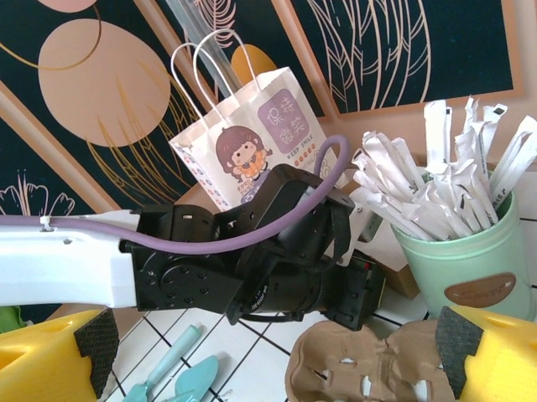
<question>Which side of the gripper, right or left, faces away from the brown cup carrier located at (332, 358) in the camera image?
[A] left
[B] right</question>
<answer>A</answer>
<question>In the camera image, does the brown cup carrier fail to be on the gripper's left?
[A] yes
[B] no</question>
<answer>A</answer>
